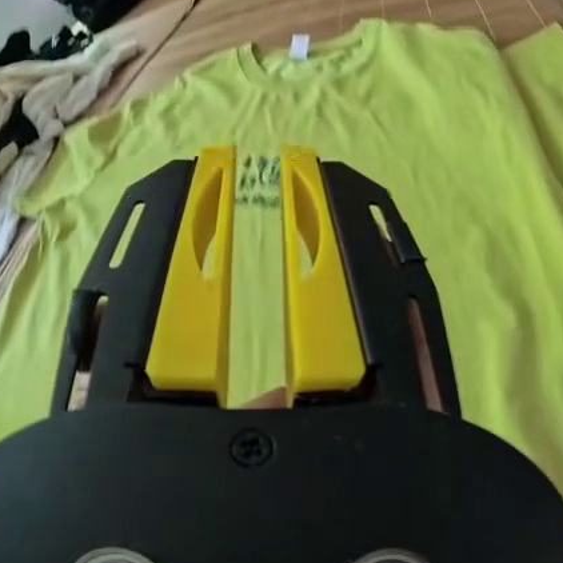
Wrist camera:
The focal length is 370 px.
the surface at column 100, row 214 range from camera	491 mm
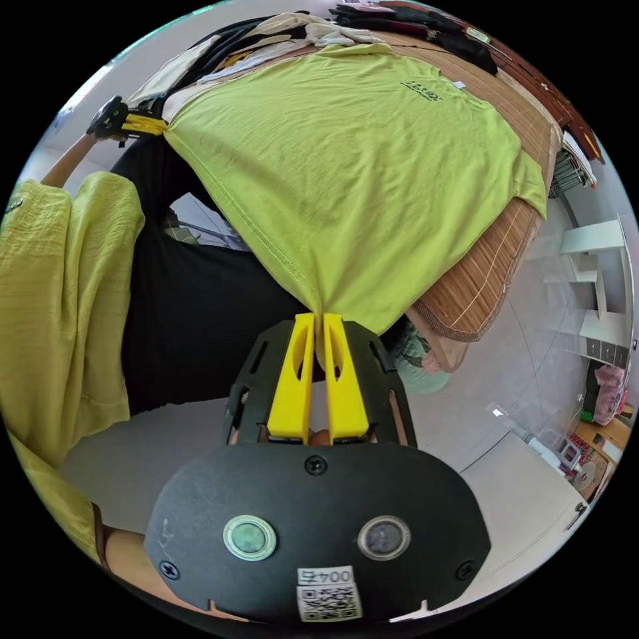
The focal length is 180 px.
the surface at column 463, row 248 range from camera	200 mm
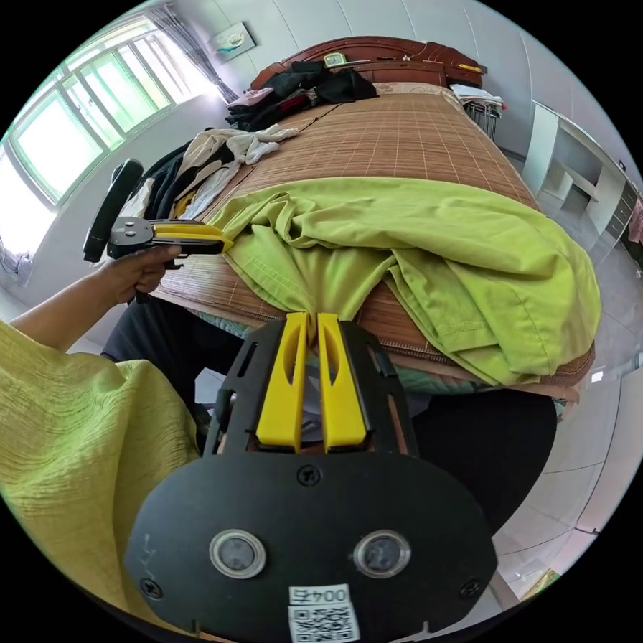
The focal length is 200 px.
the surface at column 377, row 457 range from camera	49 mm
